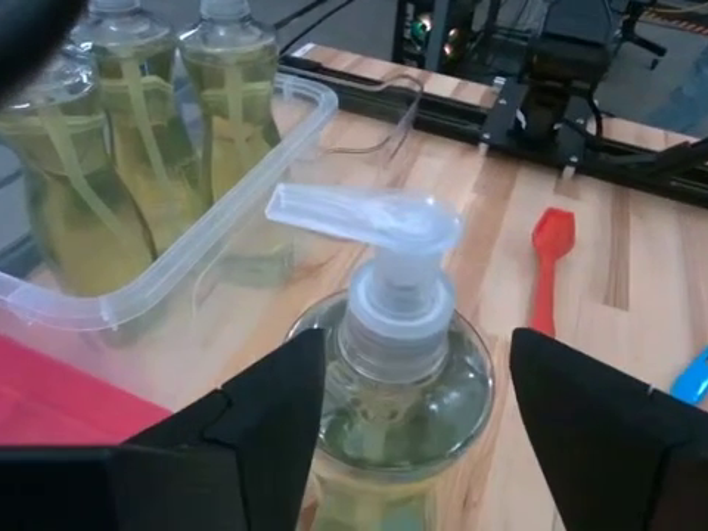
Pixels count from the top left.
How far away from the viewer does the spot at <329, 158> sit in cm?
Estimated at 57.5 cm.
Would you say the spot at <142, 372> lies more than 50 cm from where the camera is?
Nope.
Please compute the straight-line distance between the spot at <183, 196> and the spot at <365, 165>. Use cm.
Around 26.5 cm, point to point.
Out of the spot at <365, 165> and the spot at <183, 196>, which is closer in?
The closer one is the spot at <183, 196>.
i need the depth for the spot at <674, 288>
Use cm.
44.7 cm from the camera.
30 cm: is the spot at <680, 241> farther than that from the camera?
Yep.
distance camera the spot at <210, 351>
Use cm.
It's about 33.7 cm away.
